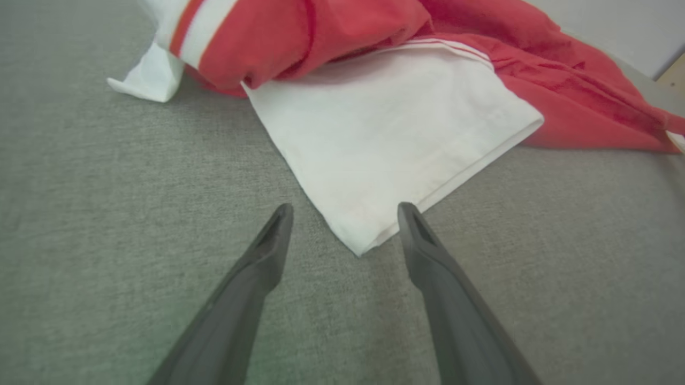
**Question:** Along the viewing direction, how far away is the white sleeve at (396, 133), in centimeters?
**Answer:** Depth: 14.2cm.

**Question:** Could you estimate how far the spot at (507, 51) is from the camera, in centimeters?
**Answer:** Approximately 18.4cm.

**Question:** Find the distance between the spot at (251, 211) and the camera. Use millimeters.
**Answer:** The camera is 115mm from the spot at (251, 211).

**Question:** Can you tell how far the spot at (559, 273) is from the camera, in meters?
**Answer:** About 0.132m.

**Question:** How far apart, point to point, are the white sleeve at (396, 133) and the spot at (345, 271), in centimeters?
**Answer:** Estimated: 8.0cm.

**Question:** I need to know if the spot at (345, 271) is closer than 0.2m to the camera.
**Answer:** Yes.

